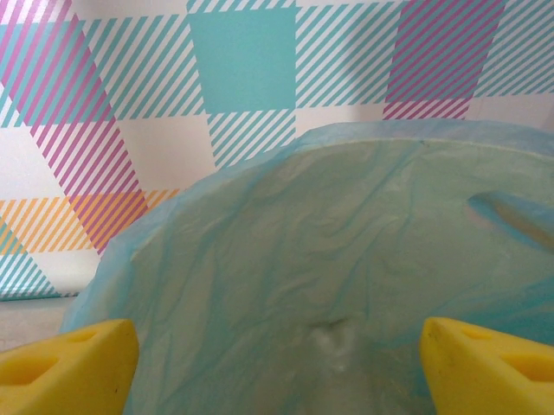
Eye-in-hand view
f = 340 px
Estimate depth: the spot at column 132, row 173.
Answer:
36.9 centimetres.
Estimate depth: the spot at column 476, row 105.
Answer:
34.0 centimetres.
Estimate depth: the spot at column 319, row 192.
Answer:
19.9 centimetres.
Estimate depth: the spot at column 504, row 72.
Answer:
31.8 centimetres.
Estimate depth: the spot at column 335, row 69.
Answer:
30.8 centimetres.
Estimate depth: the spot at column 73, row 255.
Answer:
44.7 centimetres.
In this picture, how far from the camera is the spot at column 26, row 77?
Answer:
Depth: 29.7 centimetres.
